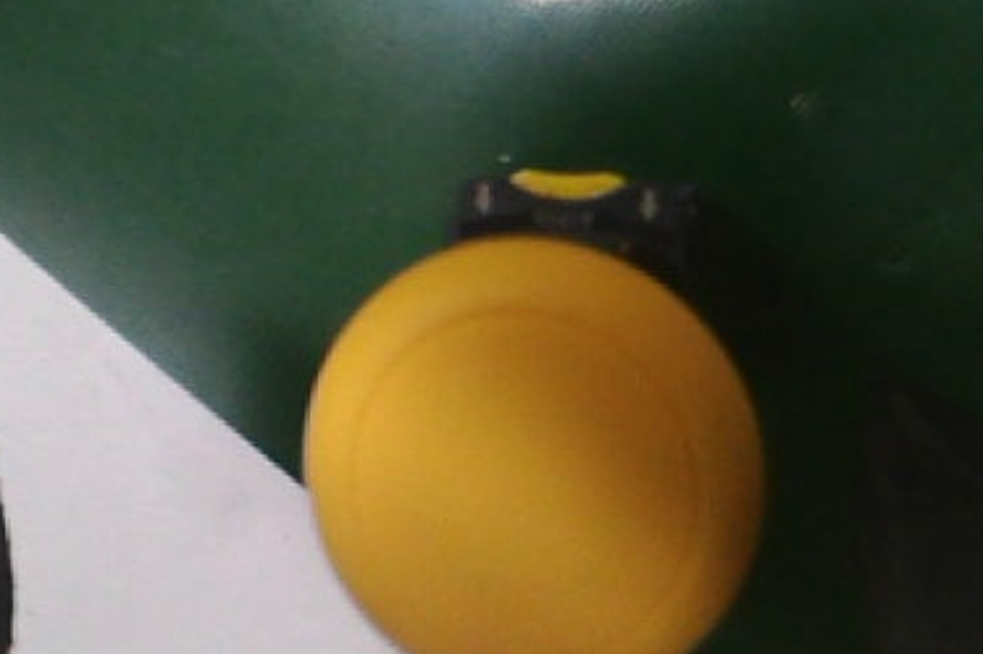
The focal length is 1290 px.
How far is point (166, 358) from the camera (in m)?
0.193
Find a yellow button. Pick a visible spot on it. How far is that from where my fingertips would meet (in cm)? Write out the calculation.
Where the fingertips would meet: pixel (450, 505), depth ≈ 11.7 cm
Yellow button: pixel (534, 463), depth ≈ 10.6 cm
Ahead = object depth - fingertip depth = 10.6 - 11.7 = -1.1 cm
Right of the fingertips ≈ 0.7 cm
Down from the fingertips ≈ -0.6 cm
Distance = sqrt(ahead^2 + right^2 + down^2) = sqrt((-1.1)^2 + 0.7^2 + (-0.6)^2) = 1.4 cm
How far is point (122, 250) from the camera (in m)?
0.193
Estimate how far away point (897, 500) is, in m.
0.108
